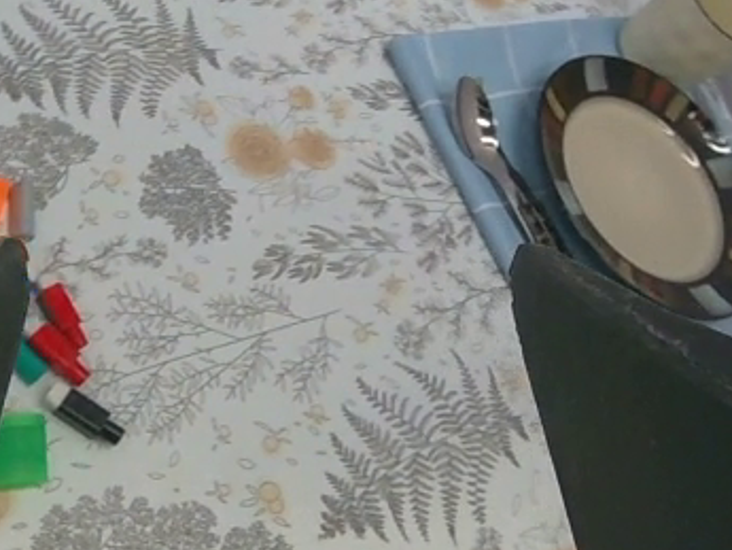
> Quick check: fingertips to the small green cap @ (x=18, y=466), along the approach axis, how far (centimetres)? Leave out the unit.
4.7
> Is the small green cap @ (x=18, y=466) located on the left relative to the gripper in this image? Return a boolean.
true
